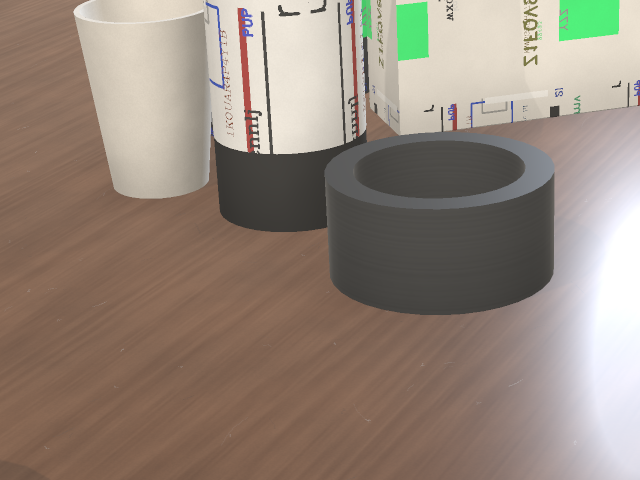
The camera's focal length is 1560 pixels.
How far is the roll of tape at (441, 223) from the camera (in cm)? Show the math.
Real span ≈ 9.8 cm
Opposite edges: (327, 223), (553, 223)
Apparent span = 553 - 327 = 226 px
Distance from the camera = focal length × real span / apparent span = 1560 × 9.8 / 226 = 67.6 cm
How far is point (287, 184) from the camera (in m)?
0.747
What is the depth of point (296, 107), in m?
0.733
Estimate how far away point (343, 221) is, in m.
0.670
